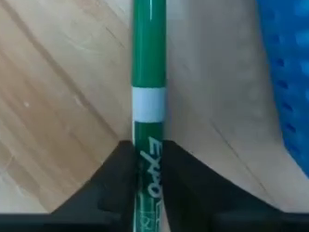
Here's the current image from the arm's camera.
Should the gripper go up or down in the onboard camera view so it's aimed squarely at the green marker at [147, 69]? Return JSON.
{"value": "up"}
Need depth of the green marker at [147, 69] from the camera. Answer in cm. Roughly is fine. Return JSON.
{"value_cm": 10}
